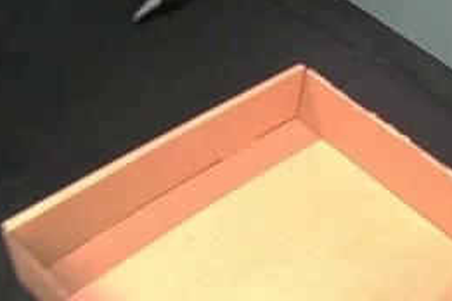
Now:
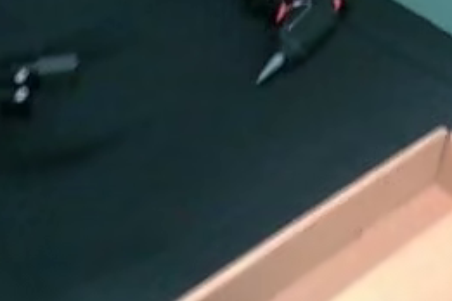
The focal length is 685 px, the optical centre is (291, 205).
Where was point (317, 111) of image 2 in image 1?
[191, 50]
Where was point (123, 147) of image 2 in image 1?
out of view
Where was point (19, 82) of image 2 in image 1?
out of view
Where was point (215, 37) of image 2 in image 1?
out of view
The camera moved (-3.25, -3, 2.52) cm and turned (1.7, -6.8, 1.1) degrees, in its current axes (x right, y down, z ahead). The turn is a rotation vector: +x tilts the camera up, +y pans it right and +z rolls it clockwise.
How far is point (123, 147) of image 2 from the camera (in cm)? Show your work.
Match in image 1: out of view, so can't triangulate
Depth by eye ≈ 42.3 cm
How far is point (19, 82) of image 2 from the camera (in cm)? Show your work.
Match in image 1: out of view, so can't triangulate
Depth by eye ≈ 31.3 cm
